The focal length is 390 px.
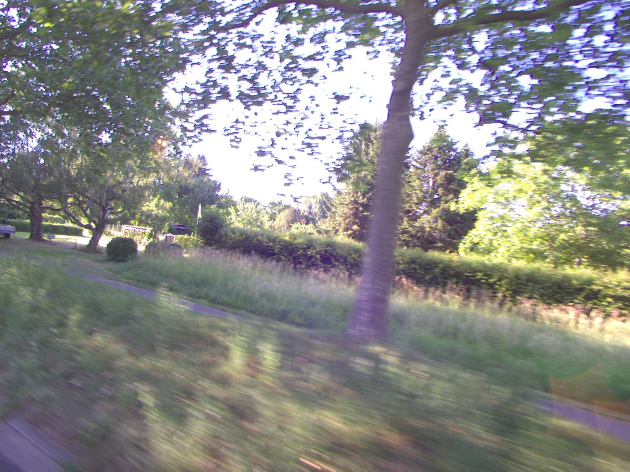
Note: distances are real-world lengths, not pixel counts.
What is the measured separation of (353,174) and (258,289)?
767cm

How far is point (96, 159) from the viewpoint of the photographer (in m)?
12.1

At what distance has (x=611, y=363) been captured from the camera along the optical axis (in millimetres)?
10652

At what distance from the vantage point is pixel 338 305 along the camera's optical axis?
14749mm

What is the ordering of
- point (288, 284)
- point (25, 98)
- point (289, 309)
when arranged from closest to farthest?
point (25, 98) < point (289, 309) < point (288, 284)

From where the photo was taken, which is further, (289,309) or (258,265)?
(258,265)

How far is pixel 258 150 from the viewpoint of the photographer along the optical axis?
969cm

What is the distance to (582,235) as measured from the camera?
20.2m

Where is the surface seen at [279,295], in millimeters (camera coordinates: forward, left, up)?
(15139, 1385, -2234)

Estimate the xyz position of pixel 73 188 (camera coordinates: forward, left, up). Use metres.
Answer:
(24.06, 15.04, 2.85)

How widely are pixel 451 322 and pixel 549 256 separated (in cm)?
837

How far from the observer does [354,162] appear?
953 centimetres

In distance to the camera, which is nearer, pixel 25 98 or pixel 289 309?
pixel 25 98

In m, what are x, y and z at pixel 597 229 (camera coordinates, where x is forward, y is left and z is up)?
(17.19, -12.39, 0.29)

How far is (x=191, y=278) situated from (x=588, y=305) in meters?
16.3

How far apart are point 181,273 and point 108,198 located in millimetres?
13575

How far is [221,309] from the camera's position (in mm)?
13496

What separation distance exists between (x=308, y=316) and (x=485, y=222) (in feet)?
36.5

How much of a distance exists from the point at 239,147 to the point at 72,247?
2707cm

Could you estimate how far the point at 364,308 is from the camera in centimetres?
540

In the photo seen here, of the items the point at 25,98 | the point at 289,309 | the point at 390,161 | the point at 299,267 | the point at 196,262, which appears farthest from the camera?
the point at 299,267

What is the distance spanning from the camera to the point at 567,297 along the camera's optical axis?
15.3 metres

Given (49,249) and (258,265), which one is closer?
(258,265)
